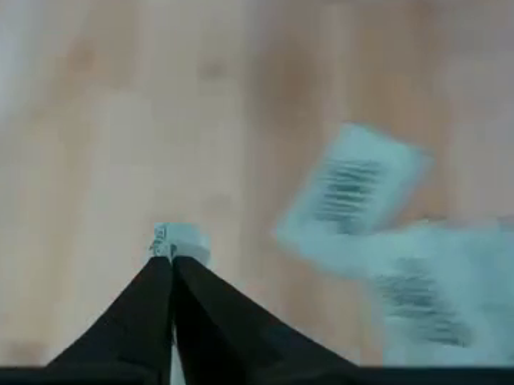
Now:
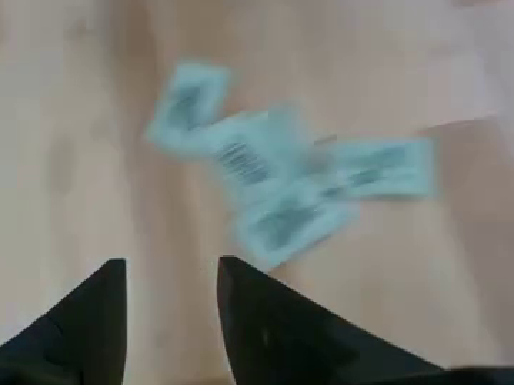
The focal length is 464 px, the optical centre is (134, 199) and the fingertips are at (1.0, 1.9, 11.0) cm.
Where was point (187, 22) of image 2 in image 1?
[372, 65]
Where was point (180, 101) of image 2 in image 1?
[337, 185]
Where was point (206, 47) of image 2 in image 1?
[393, 108]
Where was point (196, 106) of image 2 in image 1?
[360, 199]
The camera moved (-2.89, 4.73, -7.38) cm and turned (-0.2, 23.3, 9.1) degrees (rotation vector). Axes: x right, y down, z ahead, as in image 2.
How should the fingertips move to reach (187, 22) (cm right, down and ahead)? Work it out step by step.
Same point in image 1: (372, 65)
Lens distortion: small
With the camera's turn undone = (372, 65) rotated by (0.2, -23.3, -9.1) degrees = (145, 59)
Shift in x = 145 - 187 = -42 px
Pixels from centre = 145 - 134 = 11 px
Depth = (focal length · move right - pixels from centre · move ahead) / shift = (464 · (-2.89) - 11 · (-7.38)) / (-42) = (-1340.96 - (-81.18)) / (-42) = -1259.78 / (-42) = 30.0 cm
Right of the camera = (x - centre x) · depth / focal length = (187 - 134) · 30.0 / 464 = 3.4 cm
Down from the camera = (y - centre y) · depth / focal length = (22 - 199) · 30.0 / 464 = -11.4 cm
Offset = (right, down, depth) - fingertips = (3.4, -11.4, 30.0) - (1.0, 1.9, 11.0) = (2.4, -13.3, 19.0) cm
Is that point where the fingertips would close? no
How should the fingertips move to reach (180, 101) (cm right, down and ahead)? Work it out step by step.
Same point in image 1: (337, 185)
Lens distortion: small
With the camera's turn undone = (337, 185) rotated by (0.2, -23.3, -9.1) degrees = (133, 170)
Shift in y = 170 - 101 = 69 px
Pixels from centre = 170 - 199 = -29 px
Depth = (focal length · move down - pixels from centre · move ahead) / shift = (464 · 4.73 - (-29) · (-7.38)) / 69 = (2194.72 - 214.02) / 69 = 1980.7 / 69 = 28.7 cm
Right of the camera = (x - centre x) · depth / focal length = (180 - 134) · 28.7 / 464 = 2.8 cm
Down from the camera = (y - centre y) · depth / focal length = (101 - 199) · 28.7 / 464 = -6.1 cm
Offset = (right, down, depth) - fingertips = (2.8, -6.1, 28.7) - (1.0, 1.9, 11.0) = (1.8, -8.0, 17.7) cm
Is that point where the fingertips would close? no
